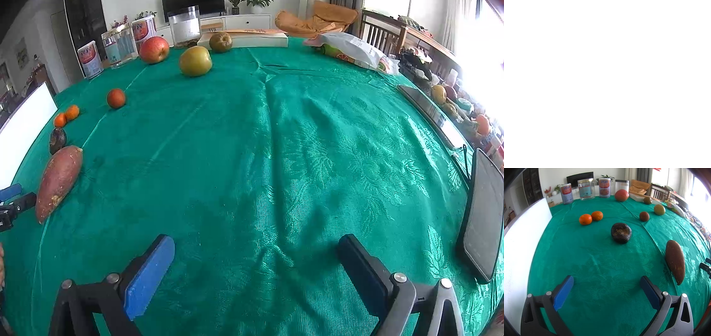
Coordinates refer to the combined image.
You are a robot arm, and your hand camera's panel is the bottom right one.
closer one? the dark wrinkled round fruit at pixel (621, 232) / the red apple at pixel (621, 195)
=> The dark wrinkled round fruit.
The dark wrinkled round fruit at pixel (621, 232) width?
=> 1.6 in.
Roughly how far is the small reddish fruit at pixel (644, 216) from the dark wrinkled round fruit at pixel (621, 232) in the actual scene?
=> 4.7 in.
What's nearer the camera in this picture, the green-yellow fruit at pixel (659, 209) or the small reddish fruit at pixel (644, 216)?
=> The small reddish fruit.
